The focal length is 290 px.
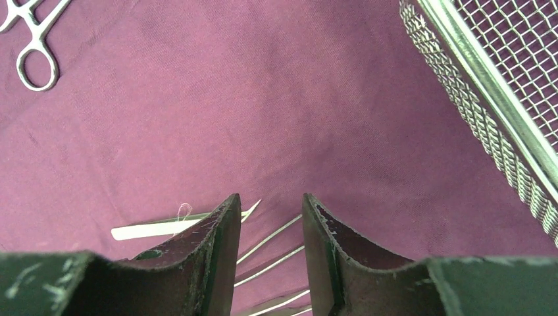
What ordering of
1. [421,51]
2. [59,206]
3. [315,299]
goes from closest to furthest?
[315,299] < [421,51] < [59,206]

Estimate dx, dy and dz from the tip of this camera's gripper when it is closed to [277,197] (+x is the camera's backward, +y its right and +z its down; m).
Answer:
(-0.021, 0.003, 0.002)

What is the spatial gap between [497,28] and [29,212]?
32.3cm

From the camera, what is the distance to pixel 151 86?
0.555 ft

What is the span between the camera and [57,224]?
21.7 centimetres

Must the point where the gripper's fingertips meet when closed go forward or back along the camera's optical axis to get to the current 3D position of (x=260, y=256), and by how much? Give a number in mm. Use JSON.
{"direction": "forward", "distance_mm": 35}

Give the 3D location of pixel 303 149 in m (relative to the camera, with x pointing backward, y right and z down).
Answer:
(-0.159, 0.013, -0.006)

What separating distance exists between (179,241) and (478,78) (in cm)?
9.4

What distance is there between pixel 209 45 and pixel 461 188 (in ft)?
0.503

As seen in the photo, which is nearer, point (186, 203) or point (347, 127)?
point (347, 127)

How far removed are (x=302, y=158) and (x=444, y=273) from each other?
129mm

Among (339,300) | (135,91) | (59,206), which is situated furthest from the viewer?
(59,206)

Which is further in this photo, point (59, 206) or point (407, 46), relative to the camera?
point (59, 206)

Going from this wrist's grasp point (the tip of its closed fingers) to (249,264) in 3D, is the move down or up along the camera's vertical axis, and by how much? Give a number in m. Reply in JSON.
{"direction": "down", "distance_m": 0.048}

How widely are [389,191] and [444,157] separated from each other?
3.2 centimetres

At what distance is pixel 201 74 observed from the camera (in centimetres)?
16.0

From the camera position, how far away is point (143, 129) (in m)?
0.179

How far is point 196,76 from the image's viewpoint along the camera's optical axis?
0.161m

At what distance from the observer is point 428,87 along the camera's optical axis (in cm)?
13.6

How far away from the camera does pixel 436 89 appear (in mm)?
136

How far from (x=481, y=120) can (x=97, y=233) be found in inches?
9.68

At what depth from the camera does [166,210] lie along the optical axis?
0.627 feet

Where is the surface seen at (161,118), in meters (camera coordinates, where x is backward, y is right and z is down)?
(-0.174, -0.072, -0.025)

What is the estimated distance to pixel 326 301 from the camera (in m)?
0.076

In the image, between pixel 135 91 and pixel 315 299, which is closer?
pixel 315 299

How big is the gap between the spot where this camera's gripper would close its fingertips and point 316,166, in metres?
0.032

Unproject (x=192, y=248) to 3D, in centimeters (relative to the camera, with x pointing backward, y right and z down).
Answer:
(-7.8, -2.4, 2.4)
